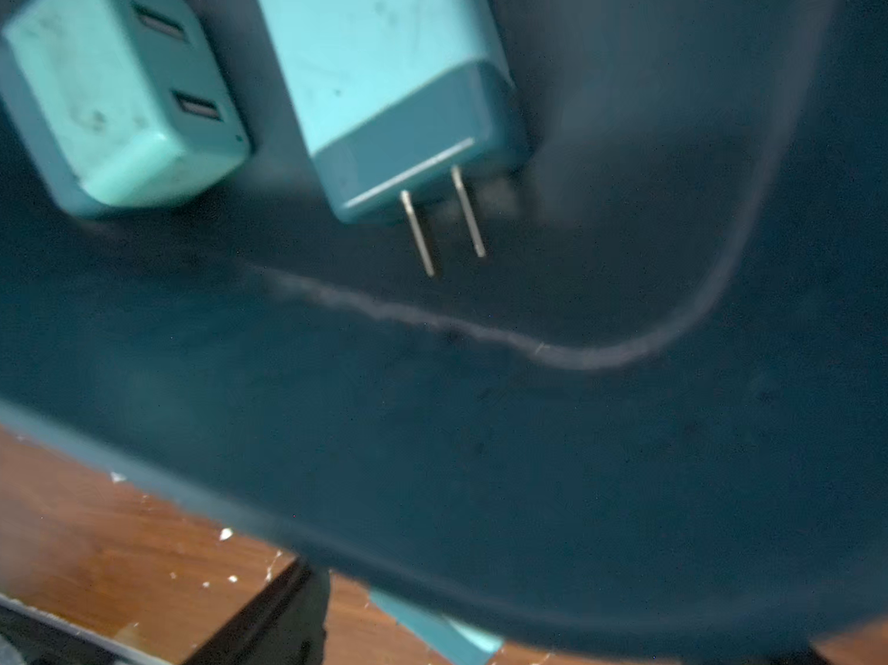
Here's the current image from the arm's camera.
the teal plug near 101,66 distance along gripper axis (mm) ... 39
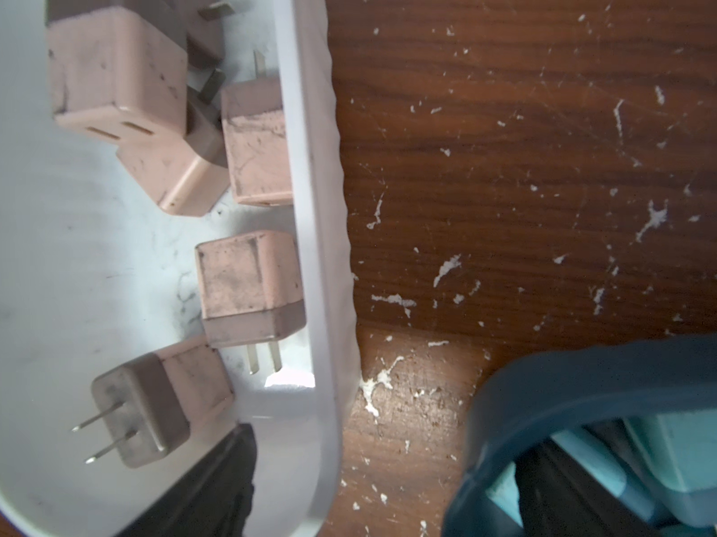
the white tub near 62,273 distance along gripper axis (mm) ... 68
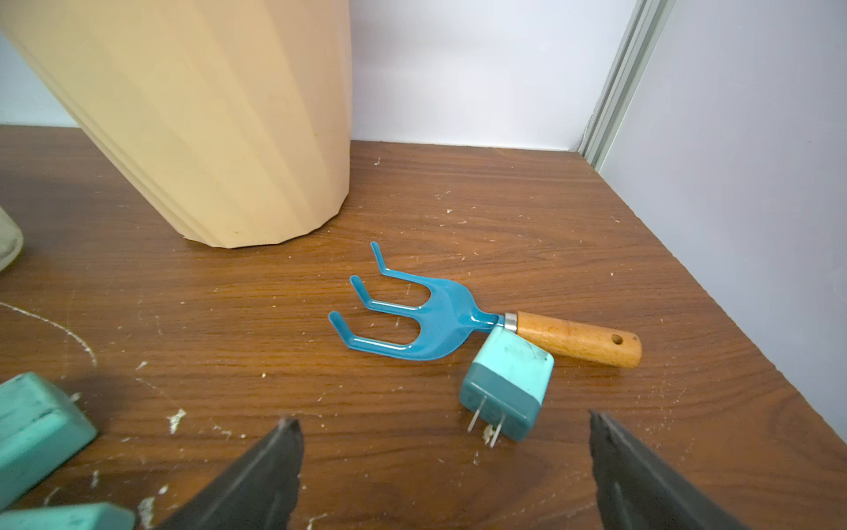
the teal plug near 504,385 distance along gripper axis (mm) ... 53
